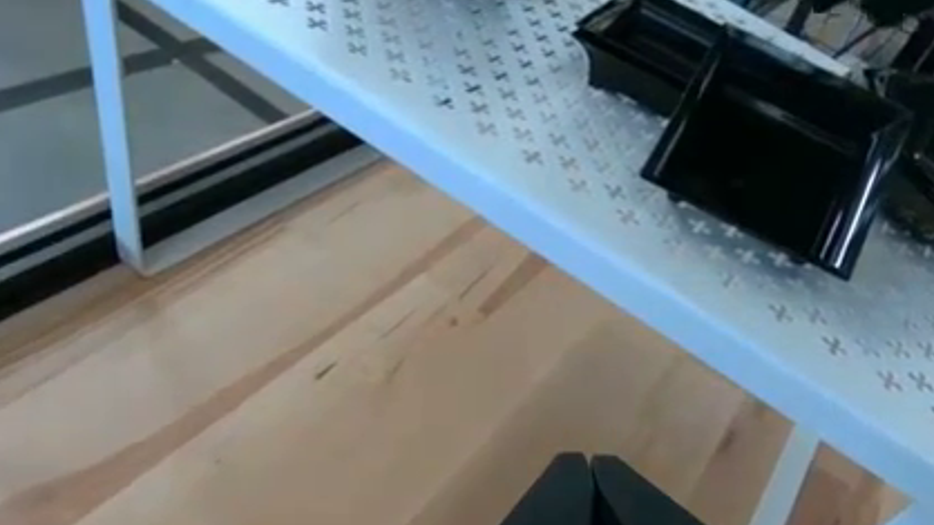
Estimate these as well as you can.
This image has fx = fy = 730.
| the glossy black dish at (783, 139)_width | 62 mm. |
